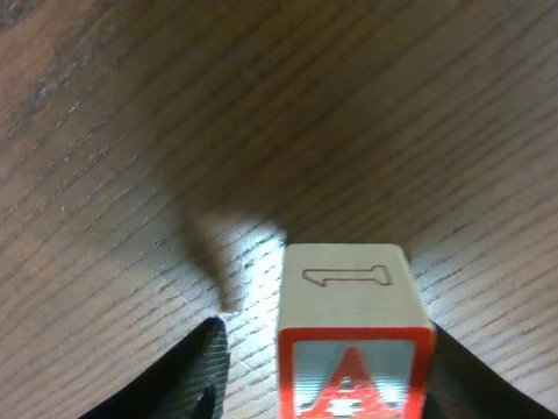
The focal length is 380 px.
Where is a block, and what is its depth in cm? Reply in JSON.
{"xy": [355, 332], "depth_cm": 6.9}
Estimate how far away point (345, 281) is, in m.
0.080
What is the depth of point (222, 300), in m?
0.101
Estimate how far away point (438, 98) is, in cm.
8.0
